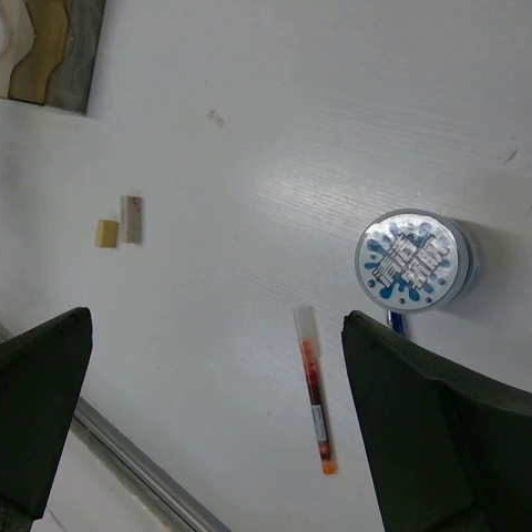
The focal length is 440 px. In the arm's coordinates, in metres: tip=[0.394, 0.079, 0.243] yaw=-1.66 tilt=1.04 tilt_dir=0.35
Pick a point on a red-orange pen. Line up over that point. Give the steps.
Red-orange pen: pixel (305, 324)
Where the gripper would land: (370, 299)
Gap right in the picture ≈ -0.081 m
Gap up in the picture ≈ -0.026 m
Picture right, in the arm's axes = (cos(yaw), sin(yaw)) = (cos(-1.66), sin(-1.66)) = (-0.089, -0.996)
Picture up, in the arm's axes = (-sin(yaw), cos(yaw)) = (0.996, -0.089)
Move = gap right · picture right + gap up · picture up = -0.081 · (-0.089, -0.996) + (-0.026) · (0.996, -0.089) = (-0.019, 0.083) m
Target = tip + move = (0.394, 0.079) + (-0.019, 0.083) = (0.375, 0.162) m
Length of the move = √((-0.019)² + 0.083²) = 0.085 m
Lined up to begin with (within 0.02 m)? 0.085 ≥ 0.02, so no
